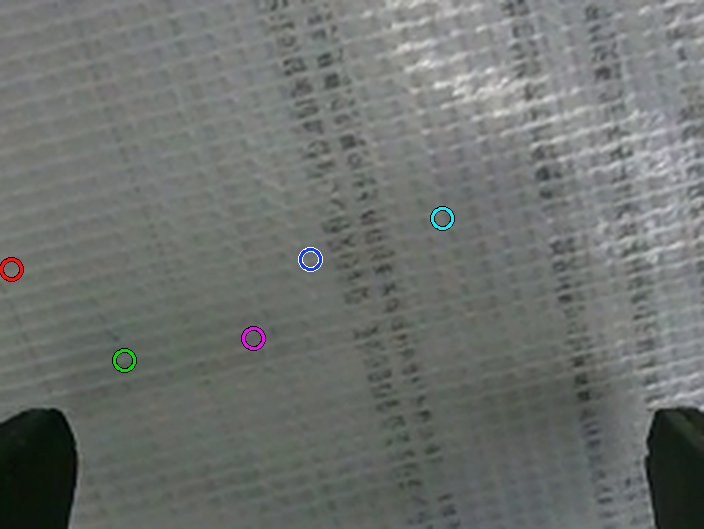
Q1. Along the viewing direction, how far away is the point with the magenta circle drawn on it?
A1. 153 mm.

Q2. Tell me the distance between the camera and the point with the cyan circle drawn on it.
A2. 147 mm.

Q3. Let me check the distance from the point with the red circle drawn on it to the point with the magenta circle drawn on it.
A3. 34 mm.

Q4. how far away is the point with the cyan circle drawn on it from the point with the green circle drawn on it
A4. 50 mm.

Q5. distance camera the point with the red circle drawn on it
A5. 149 mm.

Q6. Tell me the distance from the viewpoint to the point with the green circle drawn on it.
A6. 154 mm.

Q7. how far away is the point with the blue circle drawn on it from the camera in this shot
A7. 149 mm.

